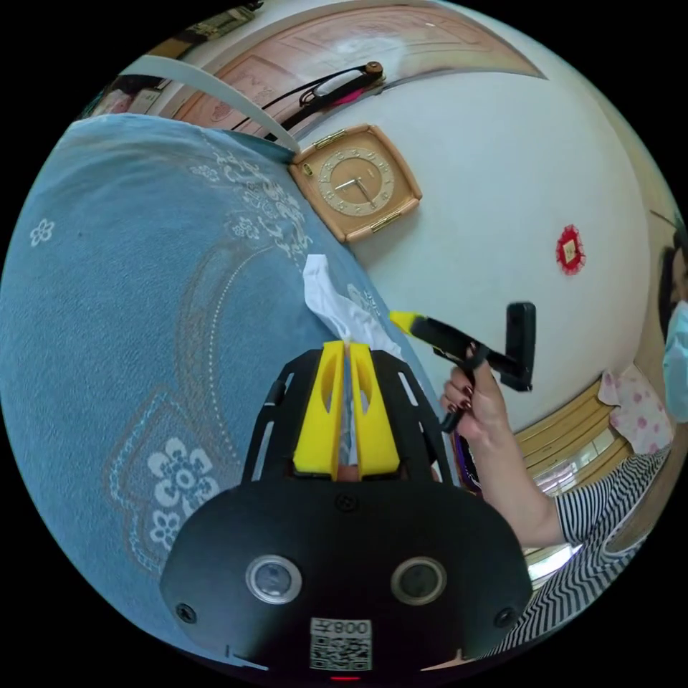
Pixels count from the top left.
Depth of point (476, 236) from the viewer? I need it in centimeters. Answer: 106.1 centimetres
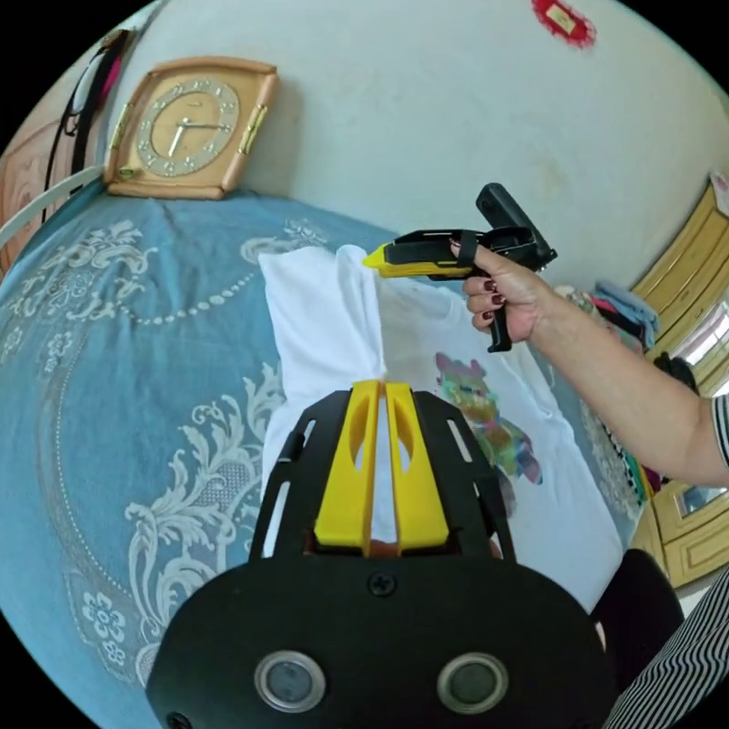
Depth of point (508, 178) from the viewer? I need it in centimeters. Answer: 99.4 centimetres
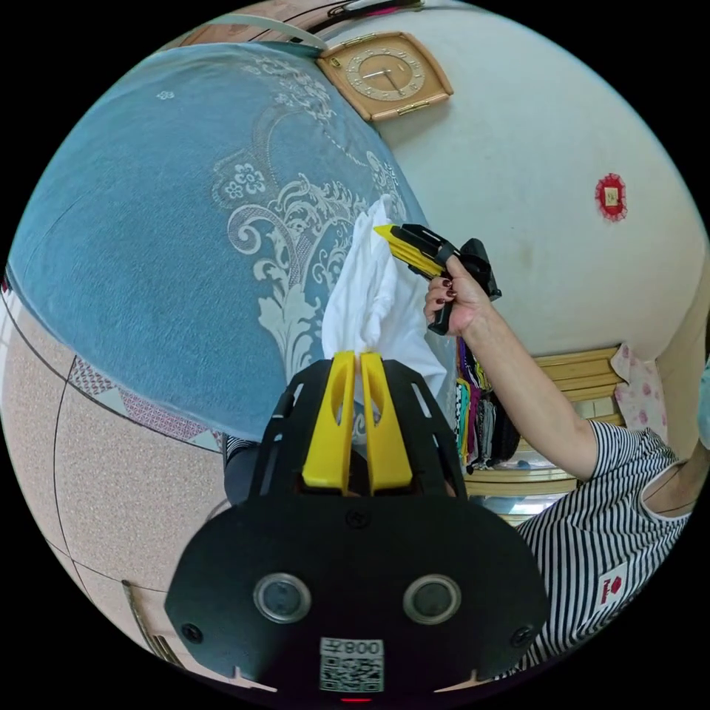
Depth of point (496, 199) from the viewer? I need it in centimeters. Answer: 102.3 centimetres
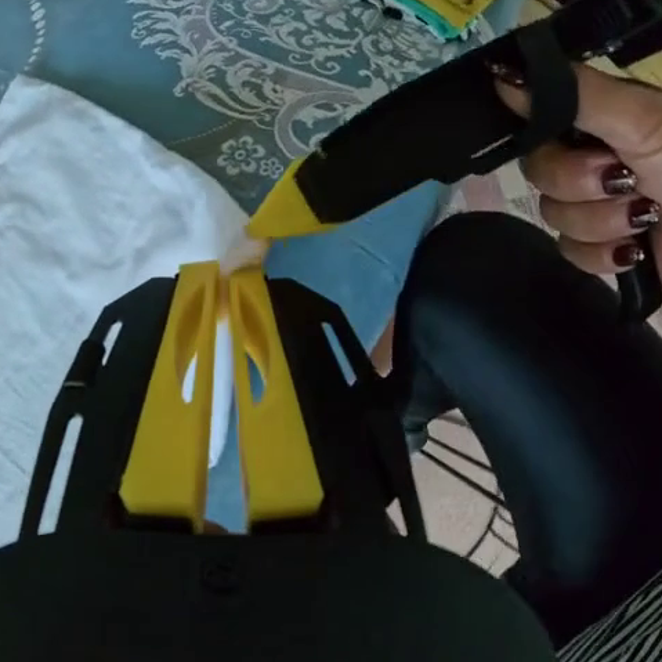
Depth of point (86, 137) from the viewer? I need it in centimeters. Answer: 41.1 centimetres
